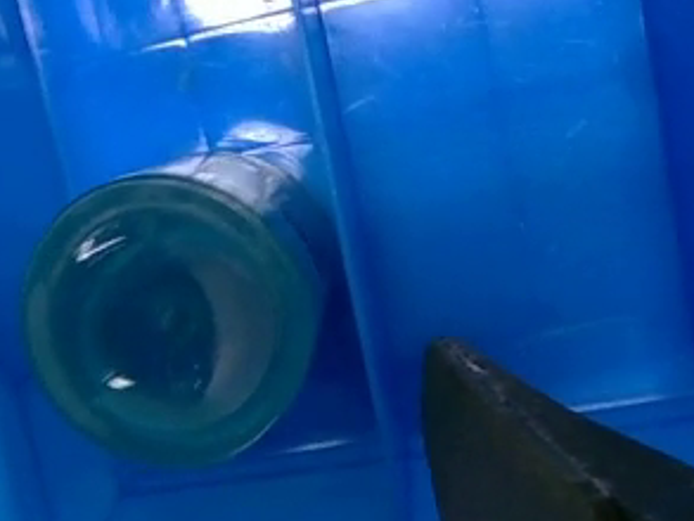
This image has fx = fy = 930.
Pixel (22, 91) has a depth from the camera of 0.24 m.
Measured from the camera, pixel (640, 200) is 0.26 m away.
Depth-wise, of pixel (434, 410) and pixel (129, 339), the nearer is pixel (434, 410).
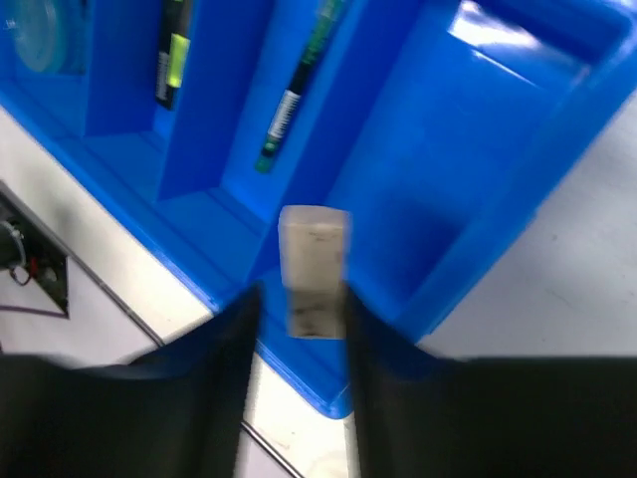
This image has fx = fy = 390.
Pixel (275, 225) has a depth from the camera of 0.21 m.
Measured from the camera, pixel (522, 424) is 0.03 m away.
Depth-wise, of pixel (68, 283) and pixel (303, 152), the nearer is pixel (303, 152).
